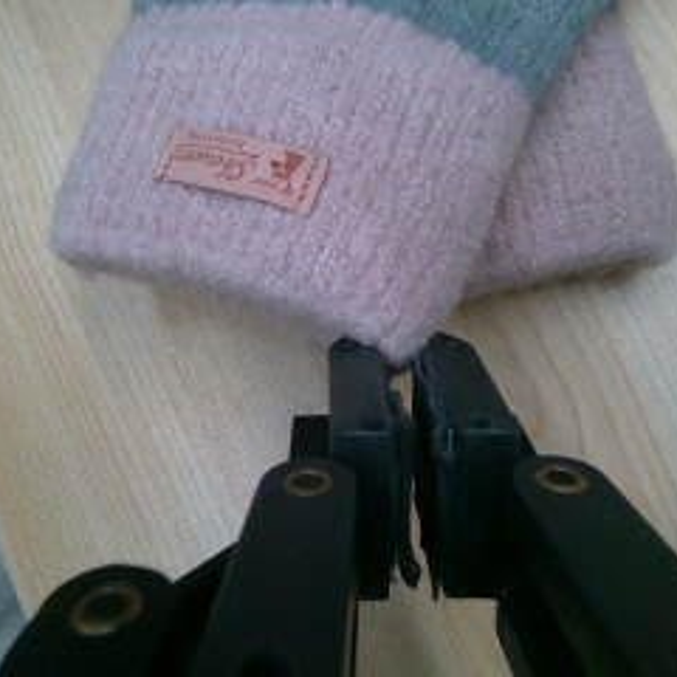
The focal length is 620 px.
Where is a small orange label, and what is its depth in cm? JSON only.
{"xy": [238, 153], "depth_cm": 11.1}
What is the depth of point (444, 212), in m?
0.110
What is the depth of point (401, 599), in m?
0.124
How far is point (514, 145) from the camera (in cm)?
11.6
